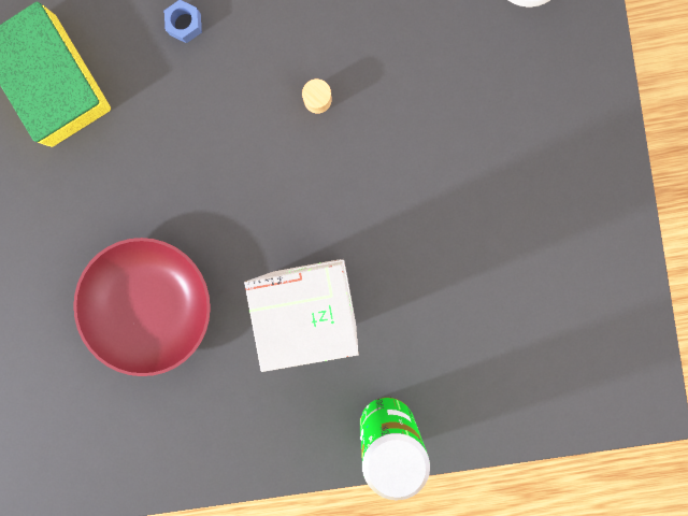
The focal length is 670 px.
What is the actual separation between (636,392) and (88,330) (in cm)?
53.3

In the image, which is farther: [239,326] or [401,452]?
[239,326]

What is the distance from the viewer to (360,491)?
136.8 cm

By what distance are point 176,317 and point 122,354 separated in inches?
2.49

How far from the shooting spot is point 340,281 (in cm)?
47.2

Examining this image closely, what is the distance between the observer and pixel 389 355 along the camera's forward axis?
65.8 cm

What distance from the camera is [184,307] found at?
0.654 metres

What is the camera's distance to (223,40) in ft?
2.141

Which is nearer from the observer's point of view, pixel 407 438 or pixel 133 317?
pixel 407 438

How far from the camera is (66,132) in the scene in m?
0.640

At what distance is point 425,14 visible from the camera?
25.61 inches

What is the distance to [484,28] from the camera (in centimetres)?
65.0

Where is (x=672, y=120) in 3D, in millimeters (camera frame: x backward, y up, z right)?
(-1348, 270, 647)

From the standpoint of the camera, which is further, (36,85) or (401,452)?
(36,85)

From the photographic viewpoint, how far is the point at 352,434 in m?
0.659

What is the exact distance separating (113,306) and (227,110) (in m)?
0.226

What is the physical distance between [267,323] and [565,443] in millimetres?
353

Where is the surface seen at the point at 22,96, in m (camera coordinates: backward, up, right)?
(-0.618, 0.153, -0.305)

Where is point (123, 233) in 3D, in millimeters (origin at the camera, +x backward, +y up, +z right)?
(-657, 24, -221)

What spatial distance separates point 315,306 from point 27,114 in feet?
1.175

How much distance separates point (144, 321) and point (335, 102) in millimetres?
287
